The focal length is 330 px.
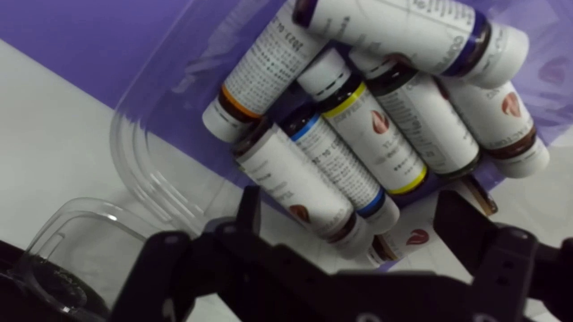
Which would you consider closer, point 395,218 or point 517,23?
point 517,23

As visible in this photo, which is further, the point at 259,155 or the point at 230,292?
the point at 259,155

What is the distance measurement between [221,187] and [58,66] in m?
0.105

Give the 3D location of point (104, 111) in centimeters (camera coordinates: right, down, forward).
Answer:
(-10.0, -2.8, 17.9)

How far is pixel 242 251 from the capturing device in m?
0.102

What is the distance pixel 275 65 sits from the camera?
0.137 metres

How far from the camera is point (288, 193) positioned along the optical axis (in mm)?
145

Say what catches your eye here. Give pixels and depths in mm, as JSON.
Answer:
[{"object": "white-labelled bottle", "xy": [295, 183], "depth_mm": 142}, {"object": "yellow-banded bottle", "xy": [376, 125], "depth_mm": 147}, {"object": "blue-banded bottle", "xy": [337, 156], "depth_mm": 156}]

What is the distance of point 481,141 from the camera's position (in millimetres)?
154

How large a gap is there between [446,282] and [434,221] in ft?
0.241

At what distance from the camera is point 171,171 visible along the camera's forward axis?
0.195 metres

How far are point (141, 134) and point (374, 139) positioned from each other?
4.97 inches

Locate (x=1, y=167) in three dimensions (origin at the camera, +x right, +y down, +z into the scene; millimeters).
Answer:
(-176, 3, 202)

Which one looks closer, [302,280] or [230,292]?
[302,280]

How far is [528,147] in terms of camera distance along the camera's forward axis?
0.488ft

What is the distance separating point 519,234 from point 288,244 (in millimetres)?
131

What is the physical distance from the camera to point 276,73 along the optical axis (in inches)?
5.47

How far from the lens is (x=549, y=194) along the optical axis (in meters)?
0.185
